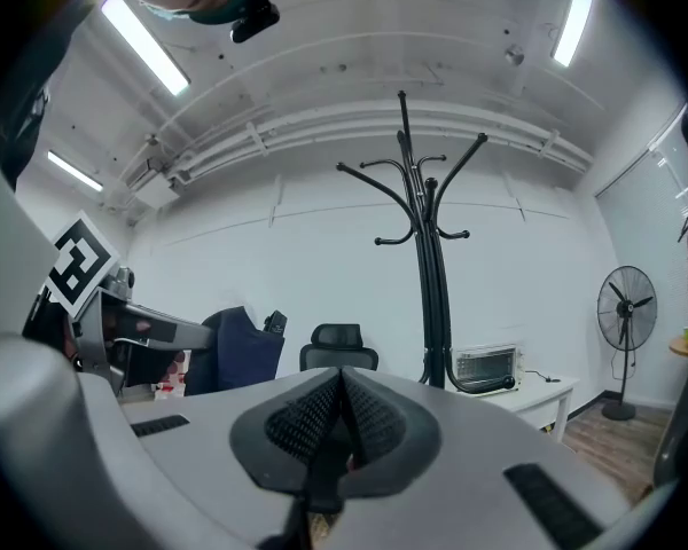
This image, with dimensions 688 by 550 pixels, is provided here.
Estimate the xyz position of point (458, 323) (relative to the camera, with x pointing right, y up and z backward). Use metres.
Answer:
(0.851, -0.357, -1.135)

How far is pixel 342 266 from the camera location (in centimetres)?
141.3

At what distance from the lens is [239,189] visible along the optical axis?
1.96m

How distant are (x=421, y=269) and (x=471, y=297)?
117.5cm

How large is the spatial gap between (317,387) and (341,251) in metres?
1.40

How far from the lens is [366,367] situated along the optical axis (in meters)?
0.97

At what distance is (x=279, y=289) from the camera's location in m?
1.46

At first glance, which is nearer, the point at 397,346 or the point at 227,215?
the point at 397,346

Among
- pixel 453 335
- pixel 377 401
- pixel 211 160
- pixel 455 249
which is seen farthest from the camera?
pixel 211 160

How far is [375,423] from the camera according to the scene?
0.222ft

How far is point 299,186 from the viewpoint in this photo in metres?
1.76

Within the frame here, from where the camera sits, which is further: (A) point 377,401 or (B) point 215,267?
(B) point 215,267

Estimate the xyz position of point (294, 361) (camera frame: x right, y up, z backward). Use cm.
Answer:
(-39.8, -69.1, -126.6)

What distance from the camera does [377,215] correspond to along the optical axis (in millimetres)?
1494

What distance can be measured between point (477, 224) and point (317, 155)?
6.218 ft

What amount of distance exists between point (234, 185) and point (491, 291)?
10.251 ft

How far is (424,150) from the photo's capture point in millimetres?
1654

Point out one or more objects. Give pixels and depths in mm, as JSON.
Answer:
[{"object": "stand", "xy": [429, 254], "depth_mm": 341}]
